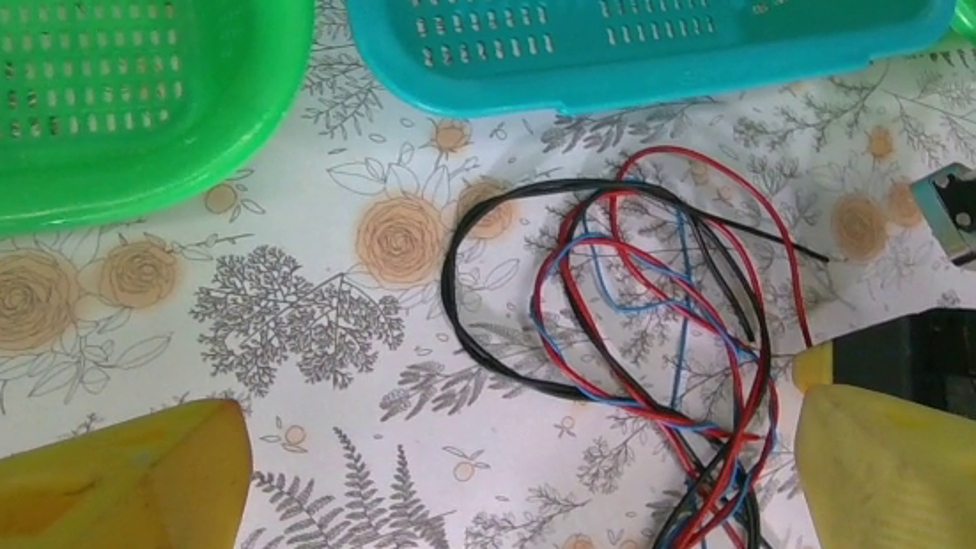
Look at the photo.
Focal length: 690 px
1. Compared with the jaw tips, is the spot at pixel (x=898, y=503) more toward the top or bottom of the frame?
bottom
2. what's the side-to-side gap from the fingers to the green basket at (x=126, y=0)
0.163 m left
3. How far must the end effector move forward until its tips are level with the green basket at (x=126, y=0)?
~0.221 m
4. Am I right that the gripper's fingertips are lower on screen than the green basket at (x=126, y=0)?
yes
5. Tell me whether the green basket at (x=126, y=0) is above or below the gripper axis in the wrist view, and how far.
0.012 m up
